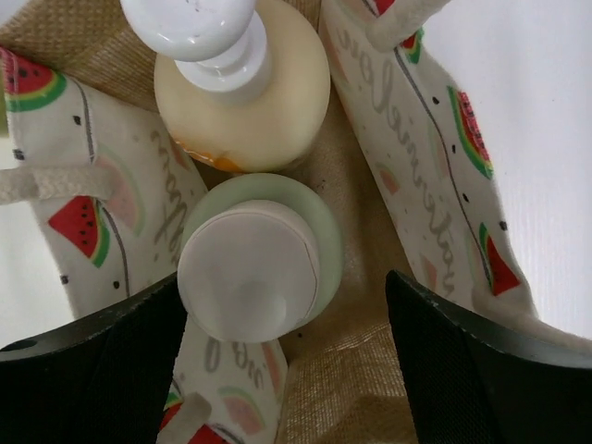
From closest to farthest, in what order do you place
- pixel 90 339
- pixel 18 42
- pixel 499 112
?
pixel 90 339 → pixel 18 42 → pixel 499 112

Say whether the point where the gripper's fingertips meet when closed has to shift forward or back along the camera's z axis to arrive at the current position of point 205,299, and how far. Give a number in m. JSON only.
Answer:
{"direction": "back", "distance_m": 0.038}

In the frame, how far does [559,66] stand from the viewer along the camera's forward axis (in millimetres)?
255

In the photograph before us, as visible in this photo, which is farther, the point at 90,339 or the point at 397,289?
the point at 397,289

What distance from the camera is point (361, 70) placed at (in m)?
0.176

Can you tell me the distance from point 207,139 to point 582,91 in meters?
0.274

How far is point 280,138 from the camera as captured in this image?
0.470 feet

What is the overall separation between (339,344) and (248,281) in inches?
6.25

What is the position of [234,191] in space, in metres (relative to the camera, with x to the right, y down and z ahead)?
(-0.023, -0.013, 0.138)

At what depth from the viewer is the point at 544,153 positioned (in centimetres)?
26.2

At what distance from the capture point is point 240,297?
0.110 metres

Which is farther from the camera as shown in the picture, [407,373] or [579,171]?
[579,171]

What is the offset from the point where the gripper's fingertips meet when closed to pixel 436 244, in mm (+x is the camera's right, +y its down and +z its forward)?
(76, -10, 38)

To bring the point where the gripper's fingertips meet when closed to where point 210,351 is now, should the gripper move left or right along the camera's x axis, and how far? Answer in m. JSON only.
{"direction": "left", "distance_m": 0.037}

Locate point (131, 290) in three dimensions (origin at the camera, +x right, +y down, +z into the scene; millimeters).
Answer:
(-71, 28, 156)

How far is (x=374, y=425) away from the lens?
6.12 inches

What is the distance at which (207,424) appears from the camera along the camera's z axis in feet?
0.496

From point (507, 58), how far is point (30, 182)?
0.966 feet

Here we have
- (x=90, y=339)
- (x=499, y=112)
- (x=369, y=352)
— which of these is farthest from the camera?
(x=499, y=112)

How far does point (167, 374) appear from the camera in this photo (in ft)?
0.392

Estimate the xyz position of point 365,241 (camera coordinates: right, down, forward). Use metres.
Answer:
(0.050, 0.012, 0.262)

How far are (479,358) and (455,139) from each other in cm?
7.5

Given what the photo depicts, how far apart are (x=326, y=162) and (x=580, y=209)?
192 mm

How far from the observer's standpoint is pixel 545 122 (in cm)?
25.9

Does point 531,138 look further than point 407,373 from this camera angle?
Yes

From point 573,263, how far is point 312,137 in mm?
242

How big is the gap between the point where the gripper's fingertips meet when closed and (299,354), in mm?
130
